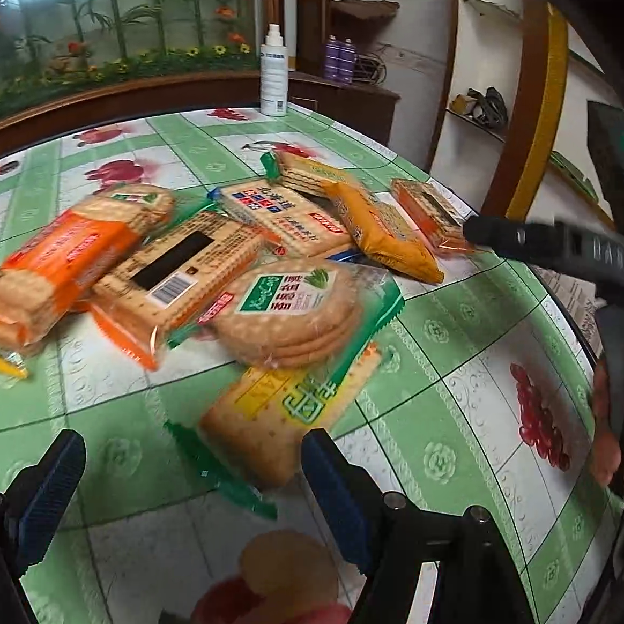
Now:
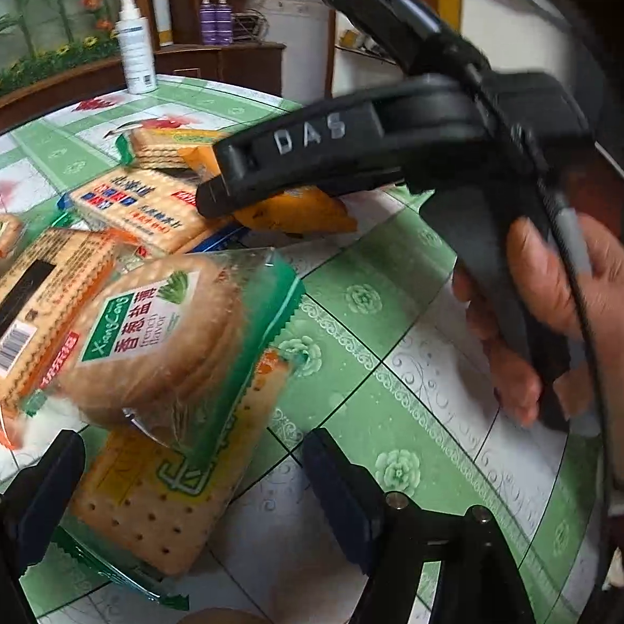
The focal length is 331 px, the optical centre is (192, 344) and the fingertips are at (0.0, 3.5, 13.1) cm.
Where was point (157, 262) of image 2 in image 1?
[300, 260]
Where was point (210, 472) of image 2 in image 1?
[320, 410]
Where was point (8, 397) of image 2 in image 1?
[163, 325]
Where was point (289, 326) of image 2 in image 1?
[380, 334]
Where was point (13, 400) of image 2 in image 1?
[165, 328]
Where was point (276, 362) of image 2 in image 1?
[374, 350]
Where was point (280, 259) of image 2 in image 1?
[391, 280]
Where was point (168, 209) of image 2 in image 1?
[306, 224]
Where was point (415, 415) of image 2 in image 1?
[458, 424]
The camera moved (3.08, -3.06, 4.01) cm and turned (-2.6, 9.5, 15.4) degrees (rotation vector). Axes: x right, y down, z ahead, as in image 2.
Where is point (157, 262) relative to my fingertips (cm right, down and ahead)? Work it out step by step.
Same point in image 1: (300, 260)
Lens distortion: too large to triangulate
Estimated depth ≈ 13.6 cm
Right of the camera = (x - centre x) · depth / focal length = (157 - 192) · 13.6 / 331 = -1.4 cm
Down from the camera = (y - centre y) · depth / focal length = (262 - 344) · 13.6 / 331 = -3.4 cm
Offset = (right, down, depth) - fingertips = (-1.4, -3.4, 13.6) - (0.0, 3.5, 13.1) = (-1.4, -6.9, 0.5) cm
Between the fingers? no
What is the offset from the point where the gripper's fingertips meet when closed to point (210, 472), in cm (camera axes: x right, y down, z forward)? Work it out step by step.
Same point in image 1: (320, 410)
Lens distortion: small
Corrected for the turn = (320, 410) rotated by (2.6, -9.5, -15.4) degrees = (270, 365)
Shift in y = 365 - 472 = -107 px
Pixels from centre = 365 - 344 = 21 px
Depth = (focal length · move down - pixels from centre · move ahead) / shift = (331 · (-3.06) - 21 · 4.01) / (-107) = (-1012.86 - 84.21) / (-107) = -1097.07 / (-107) = 10.3 cm
Right of the camera ≈ 0.6 cm
Down from the camera ≈ 4.2 cm
Offset = (right, down, depth) - fingertips = (0.6, 4.2, 10.3) - (0.0, 3.5, 13.1) = (0.6, 0.7, -2.8) cm
Between the fingers? maybe
